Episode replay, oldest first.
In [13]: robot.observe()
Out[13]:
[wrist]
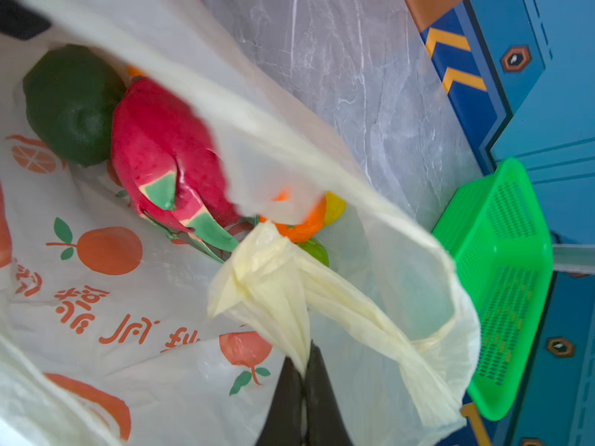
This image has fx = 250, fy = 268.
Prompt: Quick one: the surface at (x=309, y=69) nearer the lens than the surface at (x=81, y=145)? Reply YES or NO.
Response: NO

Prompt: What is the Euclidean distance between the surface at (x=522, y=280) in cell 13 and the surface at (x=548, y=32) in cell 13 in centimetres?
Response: 42.6

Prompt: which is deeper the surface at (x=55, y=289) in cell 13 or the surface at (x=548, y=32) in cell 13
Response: surface at (x=548, y=32) in cell 13

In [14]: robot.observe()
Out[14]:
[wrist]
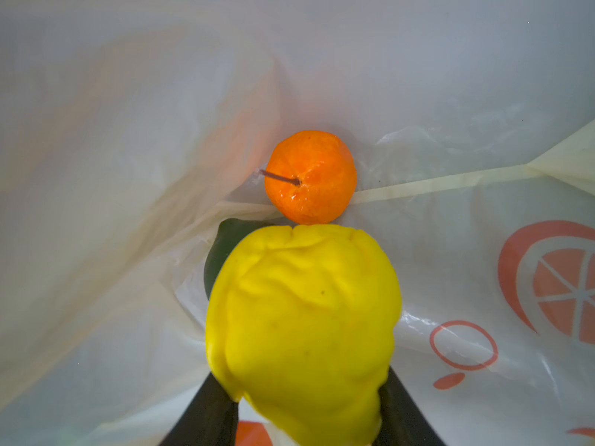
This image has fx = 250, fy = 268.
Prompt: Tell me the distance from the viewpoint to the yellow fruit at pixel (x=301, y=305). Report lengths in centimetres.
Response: 7.4

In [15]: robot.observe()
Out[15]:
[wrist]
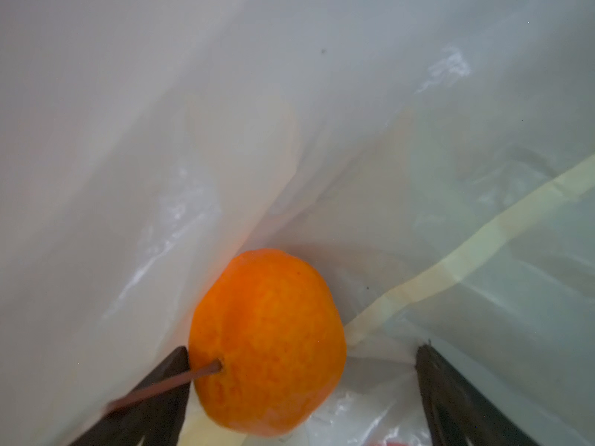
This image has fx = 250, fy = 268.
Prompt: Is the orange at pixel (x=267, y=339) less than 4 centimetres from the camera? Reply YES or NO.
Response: NO

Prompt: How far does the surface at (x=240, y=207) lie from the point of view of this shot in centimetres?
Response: 13.8

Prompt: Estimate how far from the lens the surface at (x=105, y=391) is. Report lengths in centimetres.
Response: 19.3

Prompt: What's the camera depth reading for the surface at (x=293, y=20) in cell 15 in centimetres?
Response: 12.4

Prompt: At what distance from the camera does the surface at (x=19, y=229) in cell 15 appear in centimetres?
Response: 27.1

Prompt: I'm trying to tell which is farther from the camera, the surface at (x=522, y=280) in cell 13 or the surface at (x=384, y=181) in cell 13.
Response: surface at (x=522, y=280) in cell 13

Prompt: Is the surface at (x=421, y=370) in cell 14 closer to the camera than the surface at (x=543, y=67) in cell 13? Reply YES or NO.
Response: YES

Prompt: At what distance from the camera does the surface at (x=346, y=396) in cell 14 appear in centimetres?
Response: 6.9

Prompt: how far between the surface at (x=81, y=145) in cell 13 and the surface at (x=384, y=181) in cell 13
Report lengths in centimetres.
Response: 38.1

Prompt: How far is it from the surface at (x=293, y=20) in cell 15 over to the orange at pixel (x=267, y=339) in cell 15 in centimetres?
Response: 13.8

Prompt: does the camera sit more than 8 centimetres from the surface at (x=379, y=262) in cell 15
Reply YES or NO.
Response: YES

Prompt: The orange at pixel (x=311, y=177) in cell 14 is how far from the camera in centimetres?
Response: 15.6

